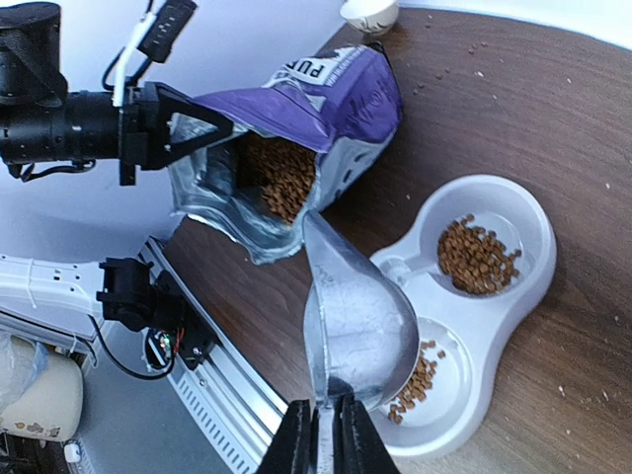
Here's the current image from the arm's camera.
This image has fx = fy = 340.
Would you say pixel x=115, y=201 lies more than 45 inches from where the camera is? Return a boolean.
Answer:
False
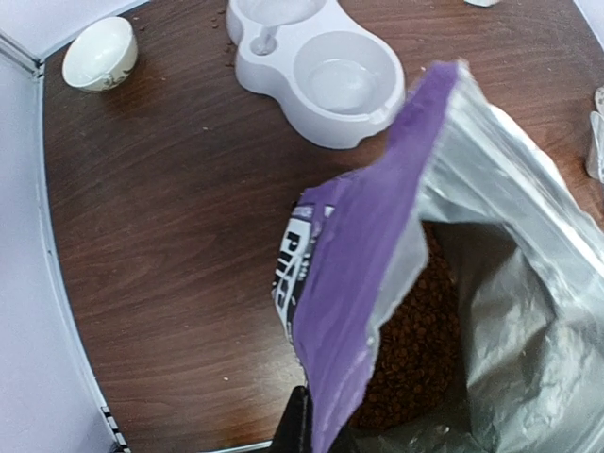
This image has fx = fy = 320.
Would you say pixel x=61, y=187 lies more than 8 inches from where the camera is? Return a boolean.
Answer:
True
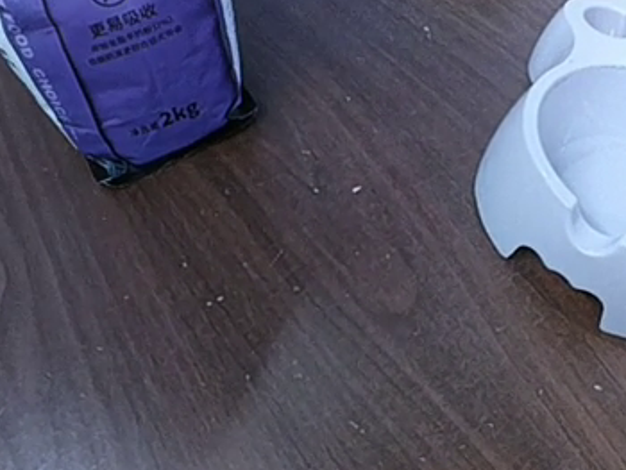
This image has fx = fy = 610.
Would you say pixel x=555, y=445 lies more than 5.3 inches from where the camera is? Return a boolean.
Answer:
True
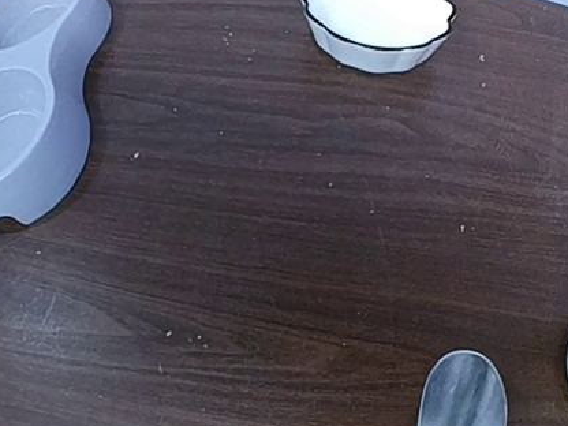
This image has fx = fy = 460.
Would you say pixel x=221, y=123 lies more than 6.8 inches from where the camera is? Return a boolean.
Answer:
True
